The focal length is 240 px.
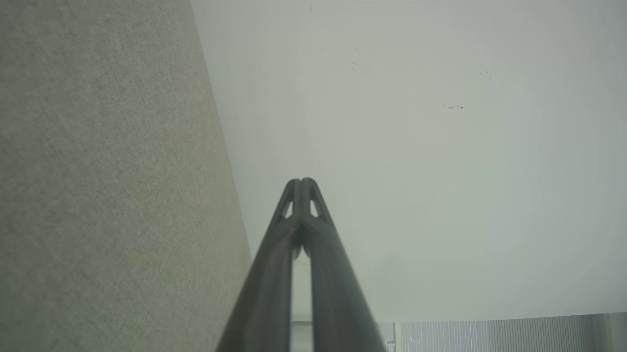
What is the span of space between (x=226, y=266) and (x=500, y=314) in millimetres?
1153

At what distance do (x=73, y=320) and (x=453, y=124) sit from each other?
0.69 metres

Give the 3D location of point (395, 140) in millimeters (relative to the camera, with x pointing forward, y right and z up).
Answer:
(609, 211, 72)

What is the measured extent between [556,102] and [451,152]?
0.25 meters

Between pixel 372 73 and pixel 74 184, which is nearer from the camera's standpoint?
pixel 74 184

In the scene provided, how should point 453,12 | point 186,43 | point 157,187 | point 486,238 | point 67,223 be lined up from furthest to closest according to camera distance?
point 486,238, point 453,12, point 186,43, point 157,187, point 67,223

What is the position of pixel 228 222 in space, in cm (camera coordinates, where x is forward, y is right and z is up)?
(36.1, -12.7, -8.1)

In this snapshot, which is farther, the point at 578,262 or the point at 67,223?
the point at 578,262

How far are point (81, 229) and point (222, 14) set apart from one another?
47.2 cm

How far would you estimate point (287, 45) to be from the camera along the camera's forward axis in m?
0.49

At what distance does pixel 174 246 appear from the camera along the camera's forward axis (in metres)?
0.23

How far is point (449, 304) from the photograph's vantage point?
0.93 meters

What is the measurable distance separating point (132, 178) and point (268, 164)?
481mm

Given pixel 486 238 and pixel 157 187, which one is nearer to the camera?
pixel 157 187

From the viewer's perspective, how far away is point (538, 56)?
1.584 ft

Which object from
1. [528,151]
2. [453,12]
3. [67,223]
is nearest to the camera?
[67,223]

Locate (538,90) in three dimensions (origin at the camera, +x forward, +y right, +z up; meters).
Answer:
(0.521, 0.513, 0.179)

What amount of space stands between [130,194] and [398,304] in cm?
103.1

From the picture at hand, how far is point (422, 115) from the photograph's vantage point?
0.57m

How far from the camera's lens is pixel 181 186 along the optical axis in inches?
9.40

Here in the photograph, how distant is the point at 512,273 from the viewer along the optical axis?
2.768 feet

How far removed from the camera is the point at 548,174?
0.64 meters

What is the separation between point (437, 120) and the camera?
57.5cm
